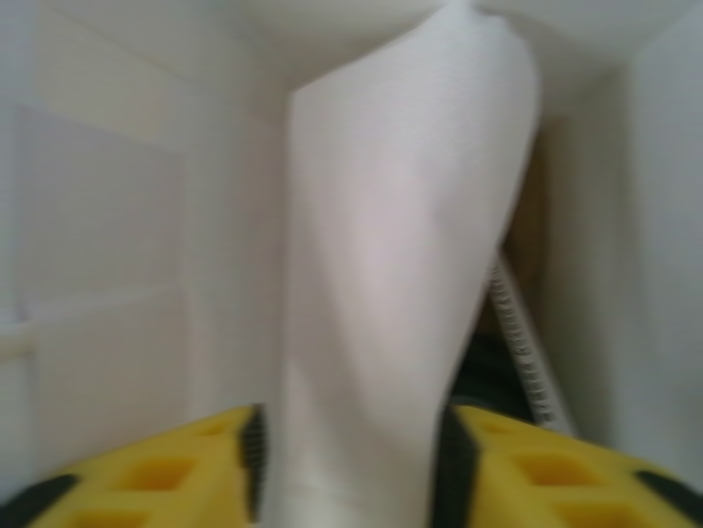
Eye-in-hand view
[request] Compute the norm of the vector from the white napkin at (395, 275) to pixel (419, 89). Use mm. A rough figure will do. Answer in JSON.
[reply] {"result_mm": 39}
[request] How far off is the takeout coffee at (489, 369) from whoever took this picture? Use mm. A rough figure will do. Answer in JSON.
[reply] {"result_mm": 183}
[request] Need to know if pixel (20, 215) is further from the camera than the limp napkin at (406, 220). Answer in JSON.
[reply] {"result": false}
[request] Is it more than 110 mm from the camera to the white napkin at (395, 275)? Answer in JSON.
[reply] {"result": false}
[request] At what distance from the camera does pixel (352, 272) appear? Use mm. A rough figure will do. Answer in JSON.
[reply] {"result_mm": 87}
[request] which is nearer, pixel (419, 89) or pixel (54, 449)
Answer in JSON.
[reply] {"result": "pixel (54, 449)"}
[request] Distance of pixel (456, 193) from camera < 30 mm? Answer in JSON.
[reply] {"result": false}
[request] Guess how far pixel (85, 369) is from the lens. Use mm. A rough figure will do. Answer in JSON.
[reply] {"result_mm": 71}
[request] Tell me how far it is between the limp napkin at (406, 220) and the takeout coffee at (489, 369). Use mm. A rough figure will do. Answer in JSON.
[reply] {"result_mm": 124}
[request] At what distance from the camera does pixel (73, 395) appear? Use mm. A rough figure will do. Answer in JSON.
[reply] {"result_mm": 69}
